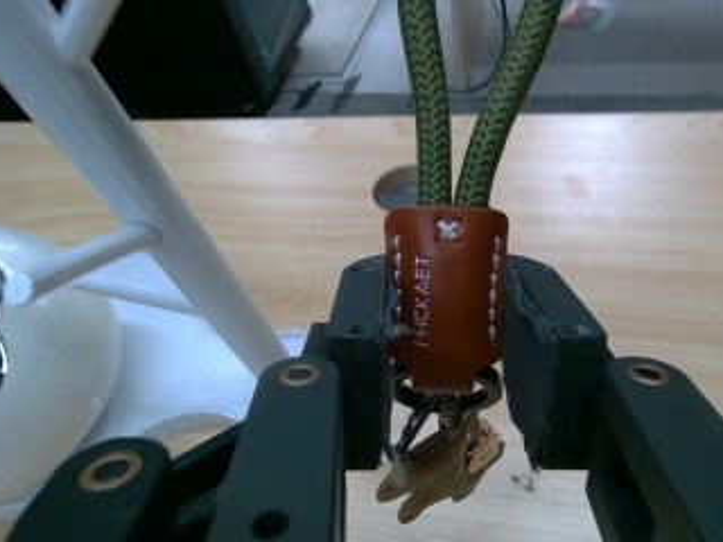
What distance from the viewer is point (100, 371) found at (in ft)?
0.777

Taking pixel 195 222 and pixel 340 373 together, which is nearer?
pixel 340 373

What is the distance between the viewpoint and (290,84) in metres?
1.719

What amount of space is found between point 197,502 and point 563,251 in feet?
0.849

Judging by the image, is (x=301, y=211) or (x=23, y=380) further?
(x=301, y=211)

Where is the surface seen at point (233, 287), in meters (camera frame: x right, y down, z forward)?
(-0.048, 0.007, 0.194)

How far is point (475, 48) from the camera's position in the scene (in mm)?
1524

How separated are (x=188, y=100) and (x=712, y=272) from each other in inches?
57.75

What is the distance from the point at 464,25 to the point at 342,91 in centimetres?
44.3

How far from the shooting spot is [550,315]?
0.249 ft

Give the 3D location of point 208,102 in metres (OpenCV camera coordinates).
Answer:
(-0.439, -0.490, 1.469)

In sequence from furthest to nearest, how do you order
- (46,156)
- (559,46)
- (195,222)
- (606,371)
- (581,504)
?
(559,46)
(46,156)
(581,504)
(195,222)
(606,371)

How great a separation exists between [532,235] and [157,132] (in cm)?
35.3

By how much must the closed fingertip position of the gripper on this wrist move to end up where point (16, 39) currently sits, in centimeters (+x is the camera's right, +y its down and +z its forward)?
(-9.4, -5.7, 0.3)

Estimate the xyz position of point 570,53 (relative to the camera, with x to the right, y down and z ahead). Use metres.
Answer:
(0.654, -0.682, 1.475)

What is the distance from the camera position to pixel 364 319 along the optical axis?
7.8cm

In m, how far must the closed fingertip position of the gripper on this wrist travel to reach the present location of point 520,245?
0.196

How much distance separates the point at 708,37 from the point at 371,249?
5.337 ft

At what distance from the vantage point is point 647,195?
11.39 inches

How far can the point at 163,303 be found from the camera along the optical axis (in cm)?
20.1

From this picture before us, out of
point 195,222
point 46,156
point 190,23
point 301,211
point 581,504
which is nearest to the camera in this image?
point 195,222

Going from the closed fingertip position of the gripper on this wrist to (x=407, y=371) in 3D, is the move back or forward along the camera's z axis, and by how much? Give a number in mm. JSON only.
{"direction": "back", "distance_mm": 20}

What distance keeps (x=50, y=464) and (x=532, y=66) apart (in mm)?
248

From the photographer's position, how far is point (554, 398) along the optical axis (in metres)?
0.073

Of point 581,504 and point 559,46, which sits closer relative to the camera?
point 581,504

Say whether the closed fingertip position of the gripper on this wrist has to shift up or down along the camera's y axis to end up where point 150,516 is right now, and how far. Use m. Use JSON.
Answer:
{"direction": "down", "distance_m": 0.020}

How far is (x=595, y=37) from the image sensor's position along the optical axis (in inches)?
58.82
